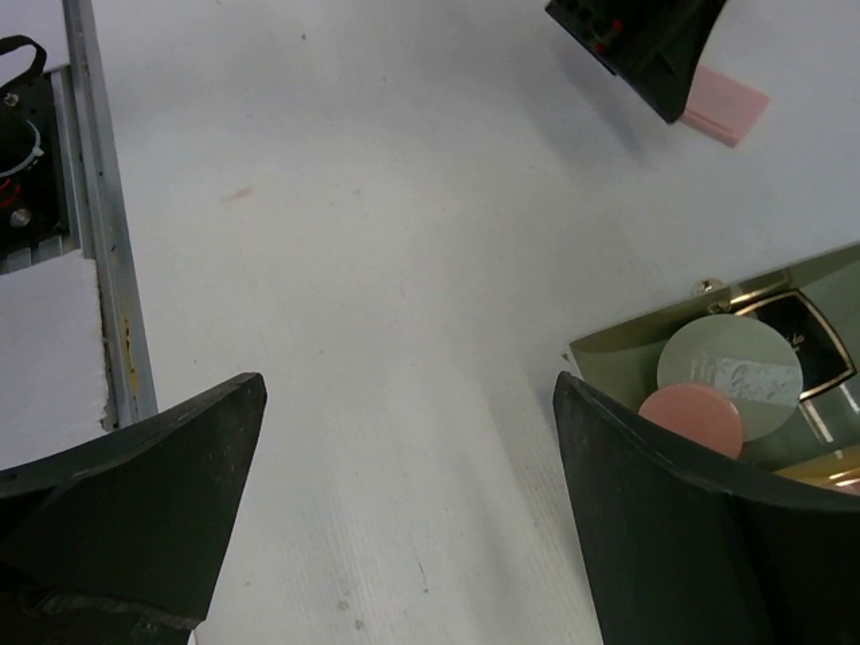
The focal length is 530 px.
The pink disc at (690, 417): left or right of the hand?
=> right
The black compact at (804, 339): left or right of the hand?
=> right
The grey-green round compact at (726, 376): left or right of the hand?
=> right
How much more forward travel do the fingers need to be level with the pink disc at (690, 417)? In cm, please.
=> 7
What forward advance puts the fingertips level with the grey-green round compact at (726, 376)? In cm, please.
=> 9
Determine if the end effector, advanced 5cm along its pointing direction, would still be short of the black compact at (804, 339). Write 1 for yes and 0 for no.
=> 1
